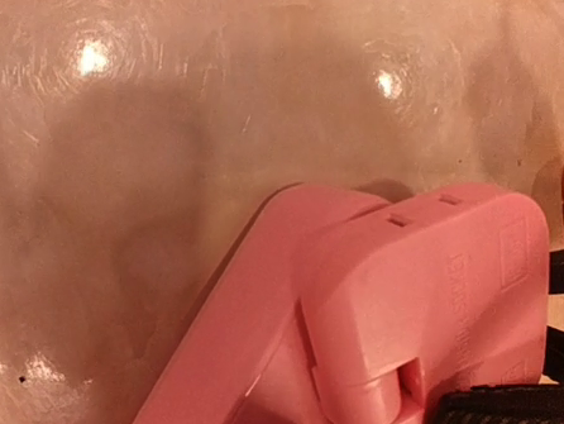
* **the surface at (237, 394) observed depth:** 0.08 metres.
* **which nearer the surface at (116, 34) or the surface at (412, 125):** The surface at (116, 34).
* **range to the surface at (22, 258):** 0.10 metres.
